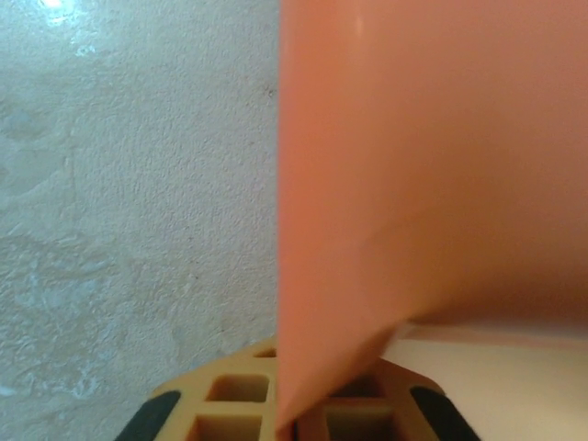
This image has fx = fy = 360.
Point 365,73 is how far from the camera? Use m. A rough figure will do. 0.11 meters
Would point 272,144 be more than 0.06 meters from the camera in this shot? Return a boolean. true
Estimate how far from the lens point 214,197 is. Use m. A rough figure will do. 0.10 meters
Need depth of point 132,265 from the camera. Use m. A rough figure will do. 0.10 meters
Determine whether point 518,287 is located at a distance greater than 0.2 meters from the camera. Return a boolean. false
How far does the camera sit from point 274,72? Use m. A rough figure will do. 0.11 meters
